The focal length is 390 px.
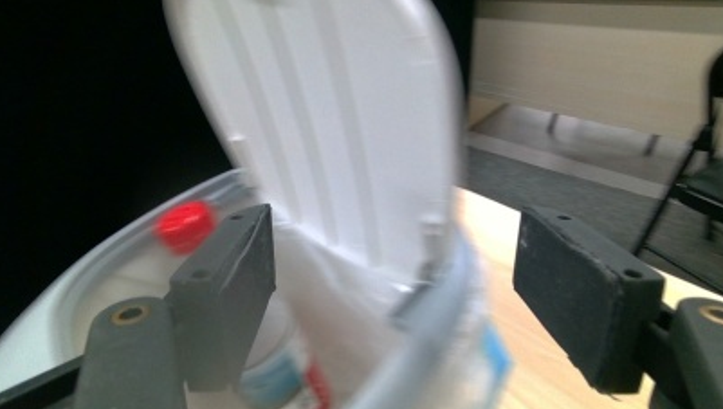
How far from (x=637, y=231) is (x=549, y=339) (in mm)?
1170

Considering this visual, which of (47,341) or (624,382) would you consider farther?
(47,341)

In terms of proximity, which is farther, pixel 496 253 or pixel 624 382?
pixel 496 253

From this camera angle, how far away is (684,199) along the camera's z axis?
889 mm

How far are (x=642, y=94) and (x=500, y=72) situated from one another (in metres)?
0.510

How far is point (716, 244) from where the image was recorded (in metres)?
1.207

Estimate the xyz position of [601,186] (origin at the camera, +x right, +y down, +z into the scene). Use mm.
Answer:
(927, -70, 1511)

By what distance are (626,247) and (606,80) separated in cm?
58.1

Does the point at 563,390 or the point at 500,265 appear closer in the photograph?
the point at 563,390

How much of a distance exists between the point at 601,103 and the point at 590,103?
3.6 centimetres

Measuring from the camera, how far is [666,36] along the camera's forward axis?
1184mm

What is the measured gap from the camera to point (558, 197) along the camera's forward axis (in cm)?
149.9

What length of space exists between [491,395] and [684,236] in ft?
4.745

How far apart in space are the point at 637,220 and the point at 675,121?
34.6 centimetres

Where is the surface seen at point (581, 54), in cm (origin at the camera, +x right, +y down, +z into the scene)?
(77.0, -52.4, 136.6)

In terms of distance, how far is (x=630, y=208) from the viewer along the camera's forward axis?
139.6cm

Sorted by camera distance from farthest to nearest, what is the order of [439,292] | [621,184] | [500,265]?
[621,184]
[500,265]
[439,292]

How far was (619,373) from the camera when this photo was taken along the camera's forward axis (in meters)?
0.071

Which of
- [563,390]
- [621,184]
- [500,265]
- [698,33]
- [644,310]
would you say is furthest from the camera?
[621,184]

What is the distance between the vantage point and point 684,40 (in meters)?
1.160

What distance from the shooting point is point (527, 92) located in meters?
1.579

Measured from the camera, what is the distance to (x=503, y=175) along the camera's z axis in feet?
5.420

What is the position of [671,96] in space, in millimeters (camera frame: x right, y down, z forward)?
(998, -349, 1257)
